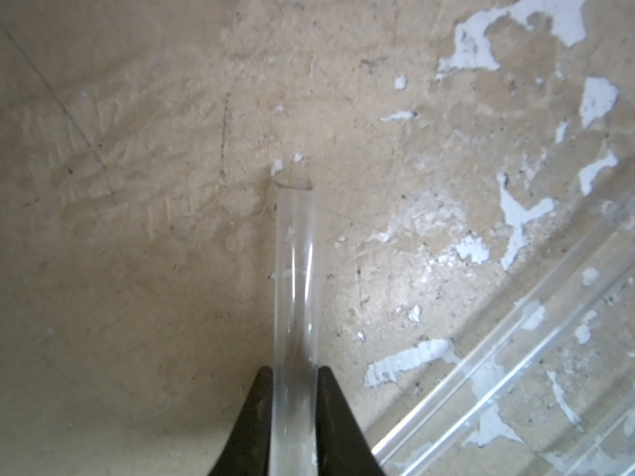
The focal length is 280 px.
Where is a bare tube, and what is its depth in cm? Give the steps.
Location: (299, 279)
Endpoints: (274, 331), (318, 333)
Span in the image = √((318 − 274)² + (333 − 331)²) = 44 px
True span ≈ 1.5 cm
Distance from the camera = focal length × true span / span in the image = 280 × 1.5 / 44 = 9.5 cm
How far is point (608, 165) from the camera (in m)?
0.10
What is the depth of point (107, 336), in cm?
9.0
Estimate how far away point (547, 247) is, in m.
0.10
